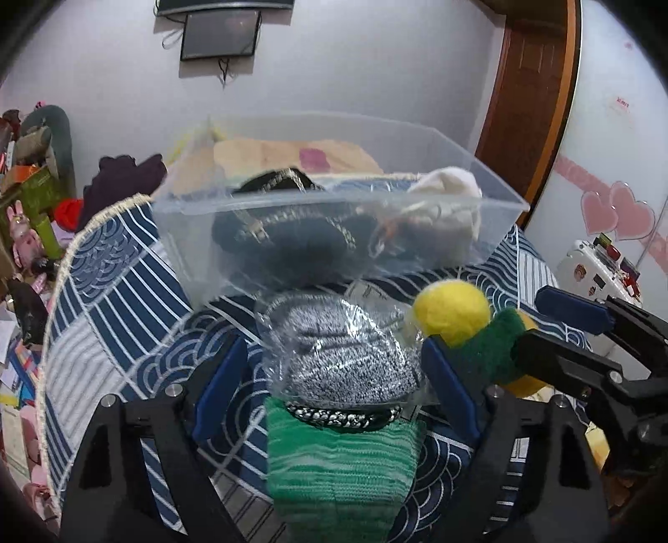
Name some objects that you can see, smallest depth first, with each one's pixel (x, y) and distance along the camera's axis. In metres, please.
- gray knit item in plastic: [332, 351]; 0.115 m
- clear plastic bin: [216, 243]; 0.116 m
- yellow plush ball: [454, 310]; 0.127 m
- black bag with chain: [277, 247]; 0.132 m
- white cloth: [452, 181]; 0.200 m

